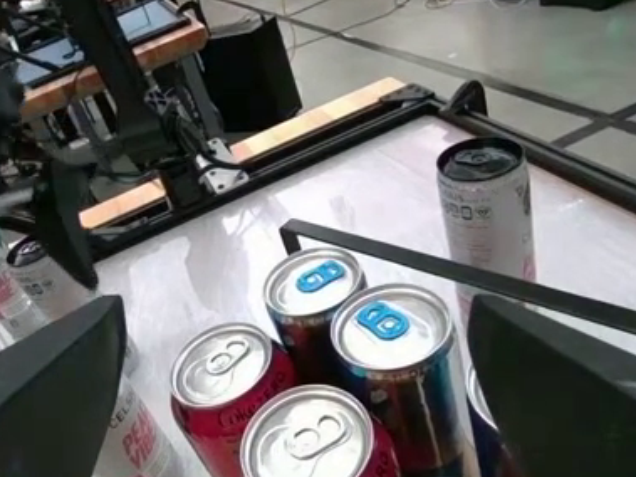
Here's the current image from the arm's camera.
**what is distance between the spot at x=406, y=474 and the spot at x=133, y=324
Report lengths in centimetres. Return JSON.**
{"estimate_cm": 40.7}

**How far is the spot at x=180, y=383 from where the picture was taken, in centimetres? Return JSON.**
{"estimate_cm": 26.1}

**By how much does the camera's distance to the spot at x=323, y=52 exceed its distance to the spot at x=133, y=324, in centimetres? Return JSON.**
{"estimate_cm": 318.1}

